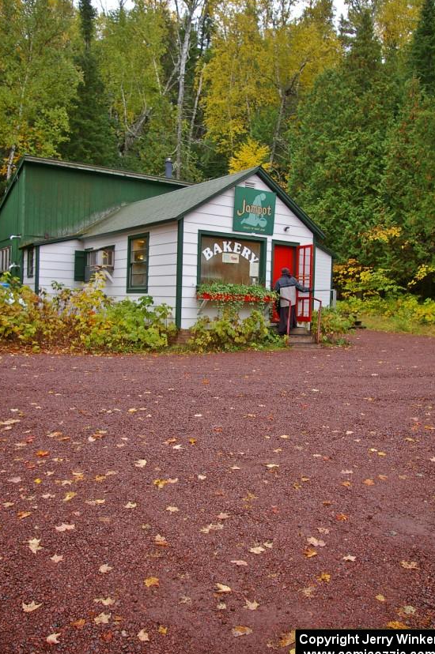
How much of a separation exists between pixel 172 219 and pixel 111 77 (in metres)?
24.9

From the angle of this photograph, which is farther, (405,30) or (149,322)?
(405,30)

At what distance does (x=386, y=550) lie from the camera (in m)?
2.81

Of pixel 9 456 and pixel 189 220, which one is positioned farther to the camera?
pixel 189 220

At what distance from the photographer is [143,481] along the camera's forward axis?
3.69 metres

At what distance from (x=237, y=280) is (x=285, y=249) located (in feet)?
5.32

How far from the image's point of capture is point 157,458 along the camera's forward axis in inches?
164

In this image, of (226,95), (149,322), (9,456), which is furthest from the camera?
(226,95)

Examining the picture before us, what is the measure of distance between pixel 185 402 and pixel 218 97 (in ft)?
93.8

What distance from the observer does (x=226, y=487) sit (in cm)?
360

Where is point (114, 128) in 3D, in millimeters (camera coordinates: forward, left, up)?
(32356, 6494, 12516)

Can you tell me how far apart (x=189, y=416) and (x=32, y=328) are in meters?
5.91

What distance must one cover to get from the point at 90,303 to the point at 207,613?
950cm

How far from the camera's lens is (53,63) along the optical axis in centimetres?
2600

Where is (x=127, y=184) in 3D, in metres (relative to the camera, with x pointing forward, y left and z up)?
(18.50, 3.23, 5.14)

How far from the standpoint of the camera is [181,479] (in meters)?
3.73

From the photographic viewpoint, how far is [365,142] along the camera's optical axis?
22379 millimetres

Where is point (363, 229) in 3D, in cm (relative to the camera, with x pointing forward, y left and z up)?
(2146, -610, 408)

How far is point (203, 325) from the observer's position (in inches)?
438

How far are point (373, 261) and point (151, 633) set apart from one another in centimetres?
2146

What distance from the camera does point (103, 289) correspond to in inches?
578

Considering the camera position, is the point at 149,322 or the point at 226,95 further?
the point at 226,95

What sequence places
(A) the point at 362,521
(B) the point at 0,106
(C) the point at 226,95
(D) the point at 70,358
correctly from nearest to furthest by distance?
(A) the point at 362,521 < (D) the point at 70,358 < (B) the point at 0,106 < (C) the point at 226,95
